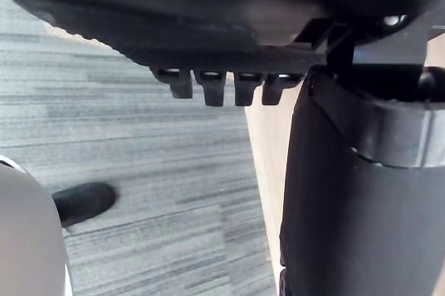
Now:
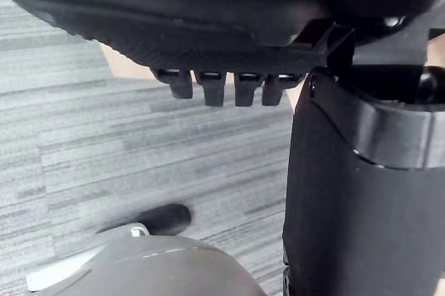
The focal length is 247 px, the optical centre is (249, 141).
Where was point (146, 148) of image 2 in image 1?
[74, 118]
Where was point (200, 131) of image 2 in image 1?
[141, 111]
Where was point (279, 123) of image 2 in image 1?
[229, 116]
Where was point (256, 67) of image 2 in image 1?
on the gripper
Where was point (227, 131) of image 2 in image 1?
[171, 115]
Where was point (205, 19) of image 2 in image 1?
on the gripper
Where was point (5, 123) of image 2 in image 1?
out of view
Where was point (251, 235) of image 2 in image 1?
[180, 225]
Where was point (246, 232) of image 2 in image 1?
[174, 222]
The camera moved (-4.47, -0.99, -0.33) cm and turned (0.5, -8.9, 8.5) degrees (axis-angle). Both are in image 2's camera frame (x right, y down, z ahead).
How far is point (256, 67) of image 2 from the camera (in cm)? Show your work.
In image 1: it moves with the camera, so can't triangulate
Estimated depth ≈ 9.4 cm
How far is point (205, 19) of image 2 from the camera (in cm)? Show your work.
In image 1: it moves with the camera, so can't triangulate
Estimated depth ≈ 5.2 cm
